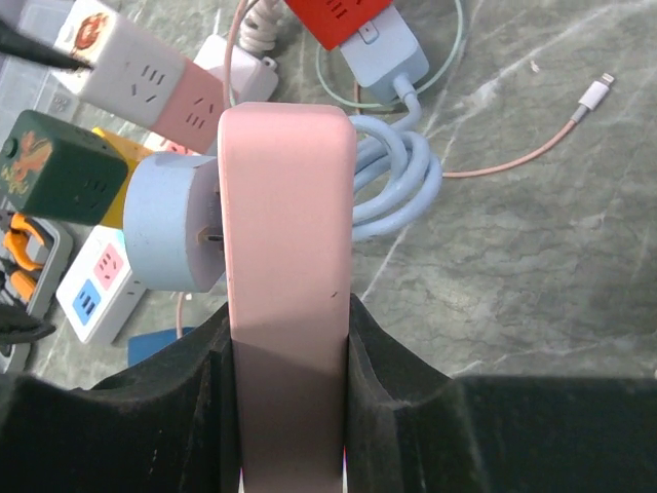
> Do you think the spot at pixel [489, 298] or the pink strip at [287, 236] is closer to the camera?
The pink strip at [287, 236] is closer.
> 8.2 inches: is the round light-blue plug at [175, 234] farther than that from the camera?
No
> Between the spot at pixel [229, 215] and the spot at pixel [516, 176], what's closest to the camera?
The nearer one is the spot at pixel [229, 215].
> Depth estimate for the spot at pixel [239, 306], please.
It's 3.8 inches away.
